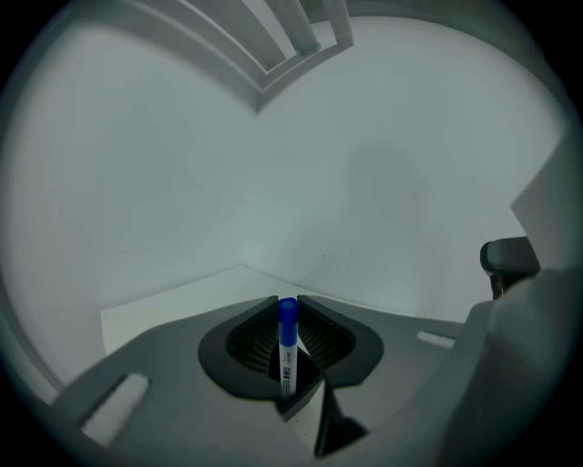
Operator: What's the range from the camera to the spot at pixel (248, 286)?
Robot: 51.5 cm.
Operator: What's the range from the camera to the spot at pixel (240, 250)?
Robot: 67.9 cm.
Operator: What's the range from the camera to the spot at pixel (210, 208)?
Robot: 50.2 cm.
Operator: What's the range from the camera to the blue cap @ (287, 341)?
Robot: 10.2 cm.
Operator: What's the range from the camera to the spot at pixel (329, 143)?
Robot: 46.9 cm.
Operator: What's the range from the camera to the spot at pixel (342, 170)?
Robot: 46.1 cm.
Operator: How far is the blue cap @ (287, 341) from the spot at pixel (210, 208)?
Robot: 54.7 cm.
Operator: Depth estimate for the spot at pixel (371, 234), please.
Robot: 43.8 cm.
